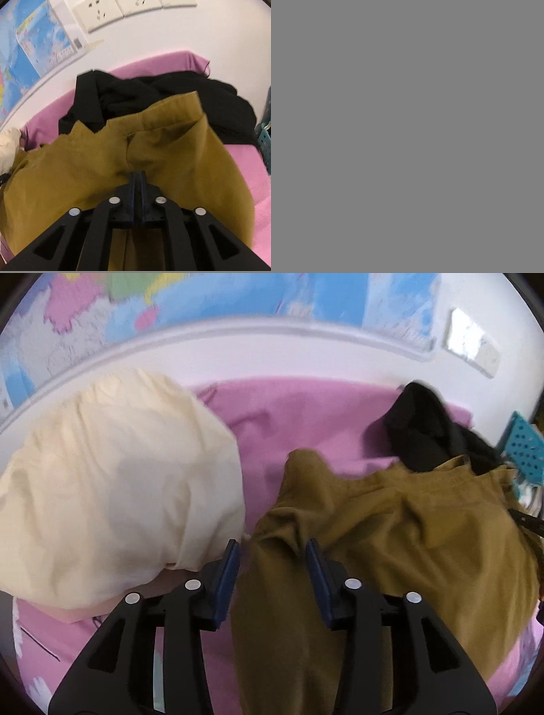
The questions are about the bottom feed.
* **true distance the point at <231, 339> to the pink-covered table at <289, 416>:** 115 mm.
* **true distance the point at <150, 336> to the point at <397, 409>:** 350 mm.
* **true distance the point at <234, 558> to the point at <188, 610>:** 41 mm.
